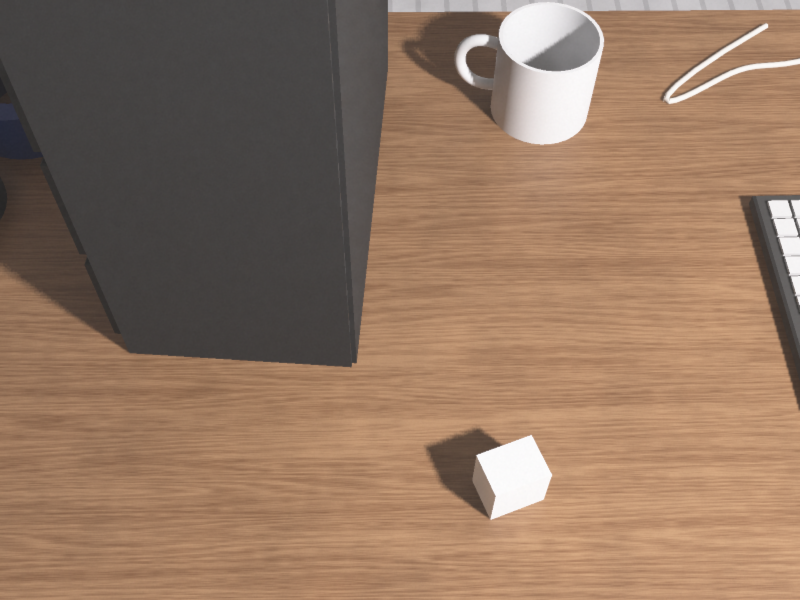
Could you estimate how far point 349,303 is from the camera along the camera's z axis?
26.61 inches

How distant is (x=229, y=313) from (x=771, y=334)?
0.413 m

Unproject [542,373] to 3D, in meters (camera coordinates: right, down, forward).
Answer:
(0.107, 0.055, 0.741)

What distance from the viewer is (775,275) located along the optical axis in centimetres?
77.7

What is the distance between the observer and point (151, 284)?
66.6 cm

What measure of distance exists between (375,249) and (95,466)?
0.274 meters

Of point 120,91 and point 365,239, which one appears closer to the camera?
point 120,91

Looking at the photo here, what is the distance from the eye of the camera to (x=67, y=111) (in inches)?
20.88

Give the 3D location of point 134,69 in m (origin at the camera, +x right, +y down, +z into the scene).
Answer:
(-0.135, -0.117, 0.501)

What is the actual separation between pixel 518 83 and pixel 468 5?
1.150 m

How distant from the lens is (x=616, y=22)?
956 millimetres

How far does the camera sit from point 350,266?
0.639 metres

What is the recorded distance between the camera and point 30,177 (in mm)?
843

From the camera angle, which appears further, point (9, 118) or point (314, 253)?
point (9, 118)

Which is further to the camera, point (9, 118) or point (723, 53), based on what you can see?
point (723, 53)

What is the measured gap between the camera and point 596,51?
837 millimetres

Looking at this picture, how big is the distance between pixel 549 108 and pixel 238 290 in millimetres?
327
